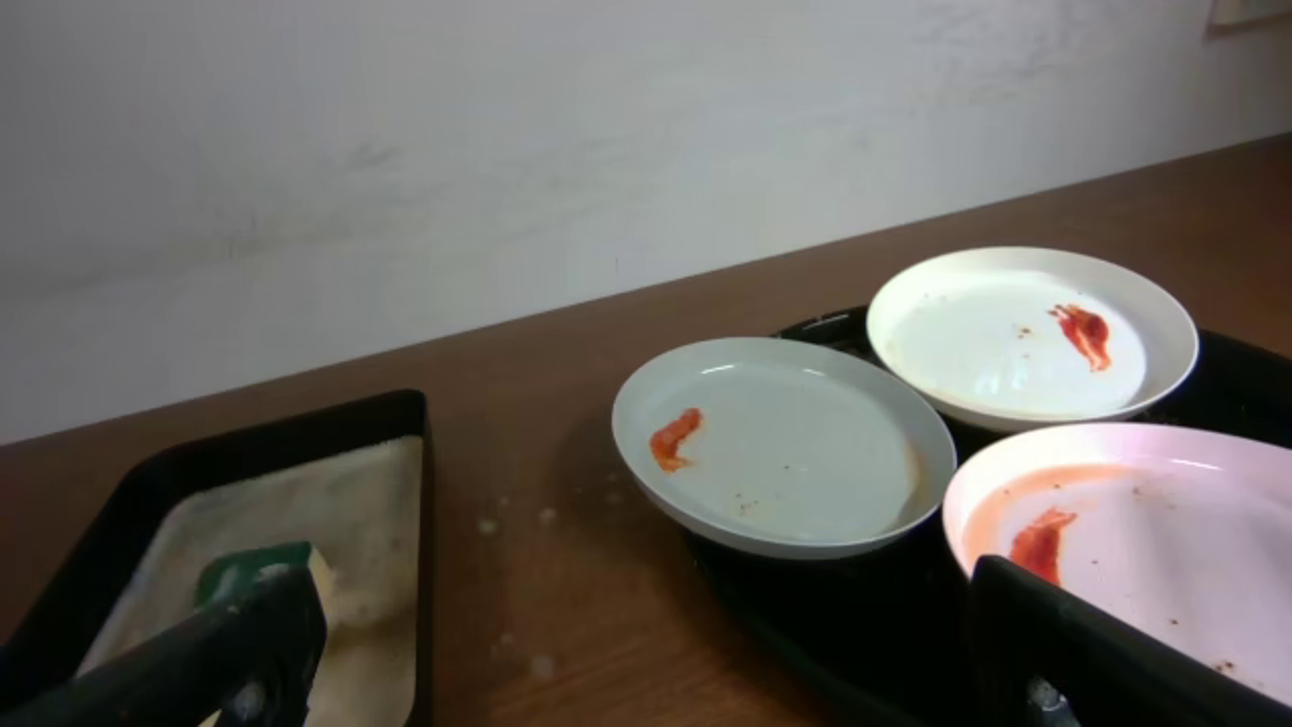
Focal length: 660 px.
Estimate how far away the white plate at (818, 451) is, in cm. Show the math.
Physical size ≈ 18.1 cm
Edge pixels: (611, 420), (950, 477)
Size in pixels = √((950 - 611)² + (477 - 420)²) = 344 px
Distance = focal length × physical size / size in pixels = 660 × 18.1 / 344 = 34.7 cm
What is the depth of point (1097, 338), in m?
0.43
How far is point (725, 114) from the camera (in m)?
0.59
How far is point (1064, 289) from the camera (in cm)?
46.7
